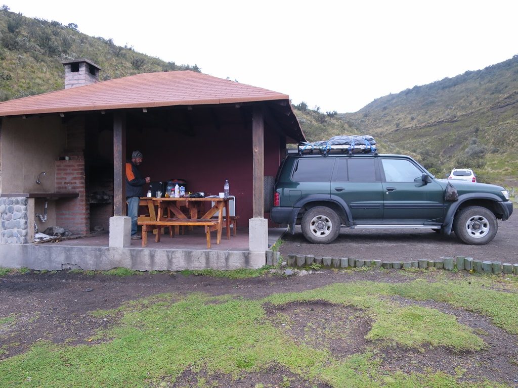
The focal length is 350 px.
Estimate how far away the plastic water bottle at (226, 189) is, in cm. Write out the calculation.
Edge pixels: (226, 179), (226, 197)
Real size: about 35.8 cm
Apparent size = 197 - 179 = 18 px
Distance = focal length * real size / apparent size = 350 * 35.8 / 18 = 696.1 cm
